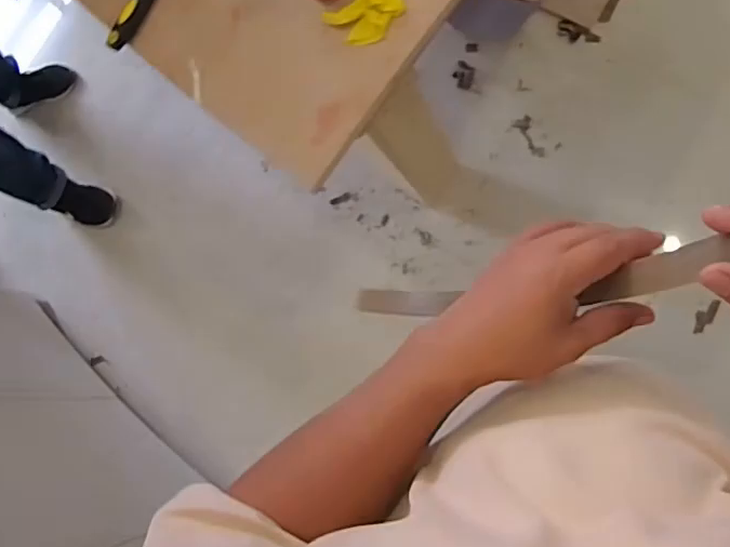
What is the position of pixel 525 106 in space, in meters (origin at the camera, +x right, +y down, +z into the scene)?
(0.349, -0.365, 1.399)

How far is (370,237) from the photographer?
4.838 ft

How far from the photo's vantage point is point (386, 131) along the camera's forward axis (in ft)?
4.061

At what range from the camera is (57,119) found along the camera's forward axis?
1751 millimetres

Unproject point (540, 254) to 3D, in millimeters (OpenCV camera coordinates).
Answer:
(104, -11, 388)

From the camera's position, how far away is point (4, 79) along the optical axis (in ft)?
5.465

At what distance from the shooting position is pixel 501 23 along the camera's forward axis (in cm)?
142.0

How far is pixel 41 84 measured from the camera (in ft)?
5.676

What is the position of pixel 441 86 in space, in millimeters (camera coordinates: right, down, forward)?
(166, -416, 1442)

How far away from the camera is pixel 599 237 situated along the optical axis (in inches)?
14.76

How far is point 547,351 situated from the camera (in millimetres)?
386

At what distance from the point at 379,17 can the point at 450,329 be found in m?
0.422

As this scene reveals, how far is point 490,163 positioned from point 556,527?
1.203 meters

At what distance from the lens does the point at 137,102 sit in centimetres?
168.9
